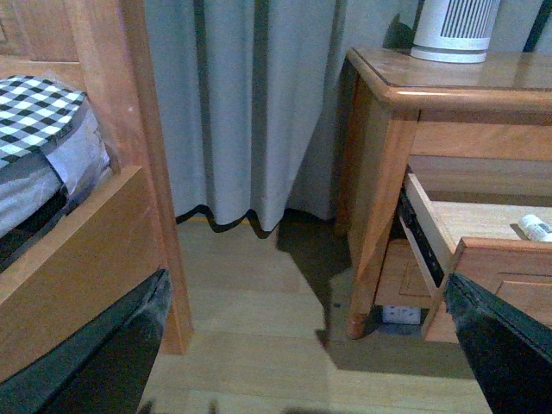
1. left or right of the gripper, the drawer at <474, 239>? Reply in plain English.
Right.
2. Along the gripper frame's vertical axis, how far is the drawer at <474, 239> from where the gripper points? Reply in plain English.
Move the gripper 4.3 in down.
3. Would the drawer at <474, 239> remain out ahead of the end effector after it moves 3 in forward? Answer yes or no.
yes
